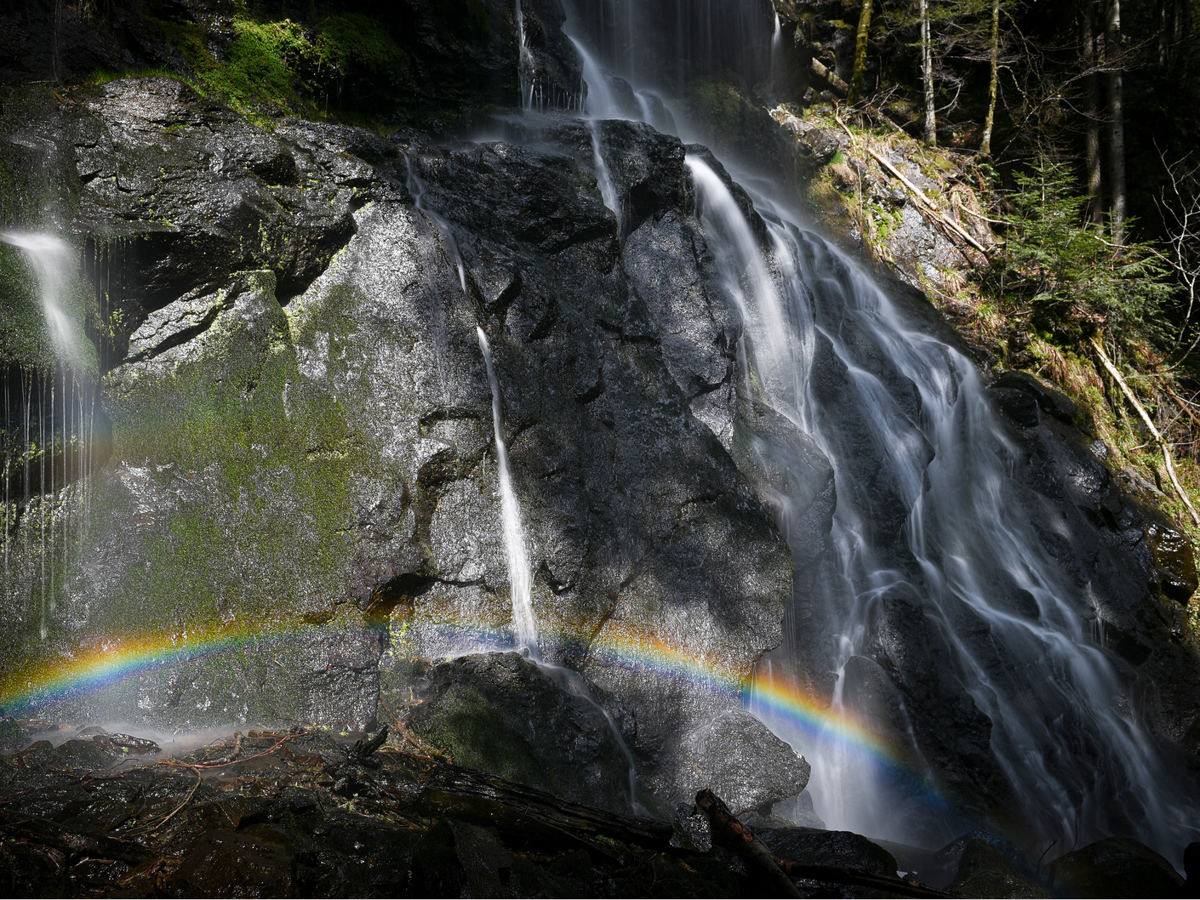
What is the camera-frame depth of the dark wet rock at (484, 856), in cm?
311.7
